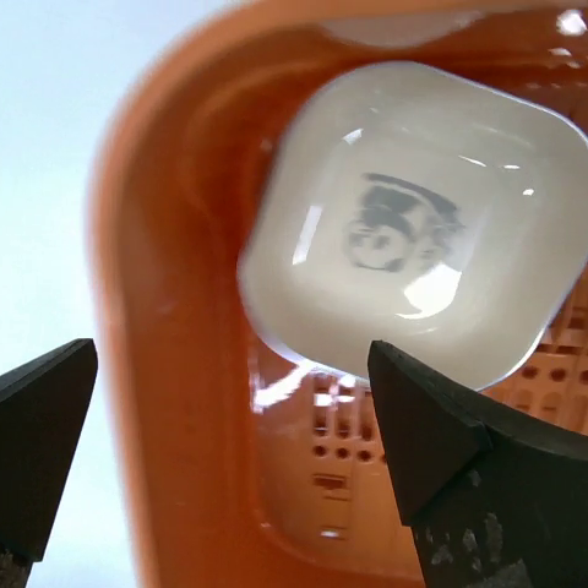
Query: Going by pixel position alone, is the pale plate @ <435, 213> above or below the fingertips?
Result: Above.
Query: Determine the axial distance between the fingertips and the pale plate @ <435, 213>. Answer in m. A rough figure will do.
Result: 0.11 meters.
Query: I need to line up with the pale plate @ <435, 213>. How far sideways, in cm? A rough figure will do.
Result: Right 10 centimeters.
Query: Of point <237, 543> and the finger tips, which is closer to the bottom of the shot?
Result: Point <237, 543>.
